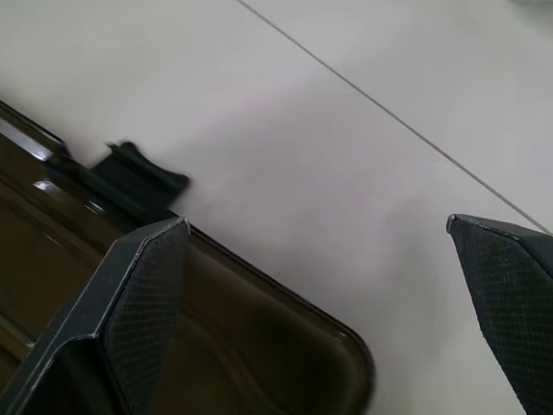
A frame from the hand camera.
**Question:** Give me the depth of pixel x=231, y=212. [centimeters] A rough figure will do.
**Answer:** 14 centimeters

**Question:** Could you work out the distance between pixel x=231, y=129 and pixel x=131, y=173, in centimeters? A rough figure will do.
**Answer:** 5 centimeters

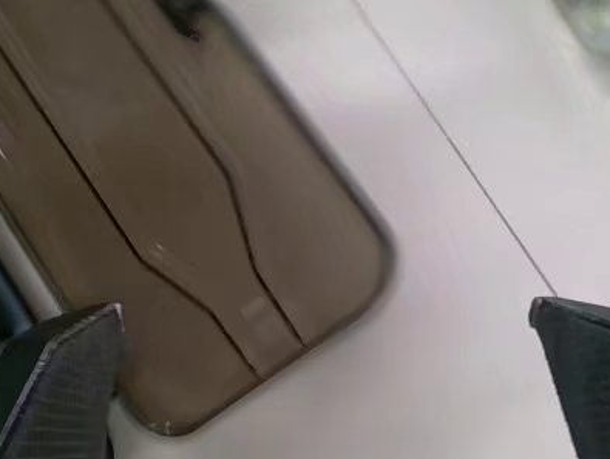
**Question:** Give me the depth of pixel x=477, y=231. [centimeters] A rough figure will do.
**Answer:** 27 centimeters

**Question:** Could you work out the distance between pixel x=39, y=119 and pixel x=508, y=238, in centimeters? A rough figure will do.
**Answer:** 19 centimeters

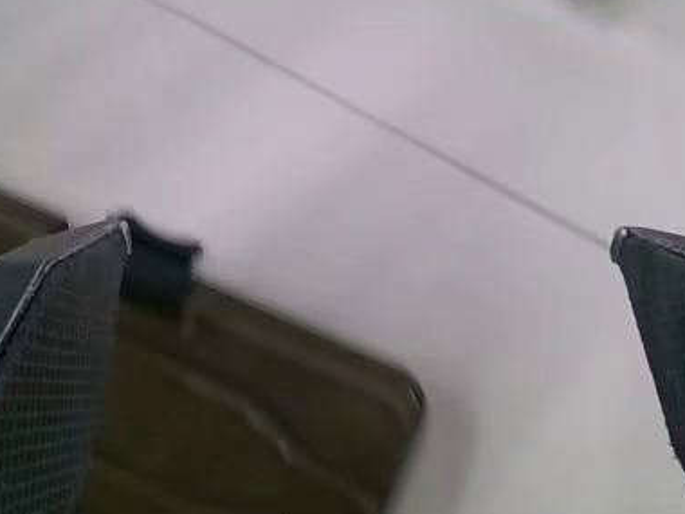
**Question:** Give me the depth of pixel x=330, y=157. [centimeters] A rough figure will do.
**Answer:** 27 centimeters

**Question:** Could you work out the distance between pixel x=365, y=199 and pixel x=119, y=257, in centimeters? A rough figure will do.
**Answer:** 17 centimeters

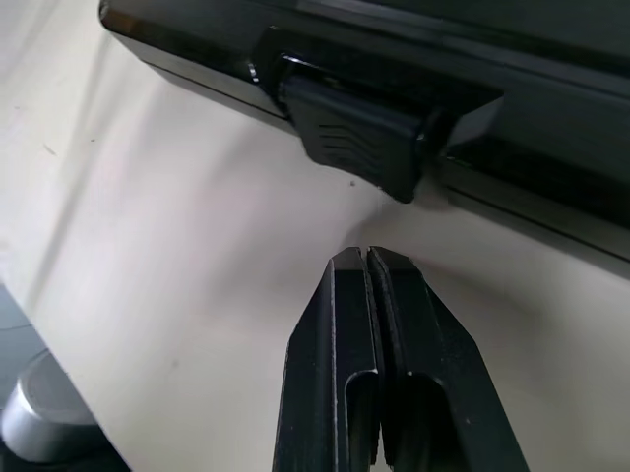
**Question:** Give me the depth of pixel x=594, y=298. [centimeters] A rough figure will do.
**Answer:** 8 centimeters

**Question:** Could you work out the distance between pixel x=112, y=393 and pixel x=567, y=355, in centimeters? A rough figure will do.
**Answer:** 13 centimeters

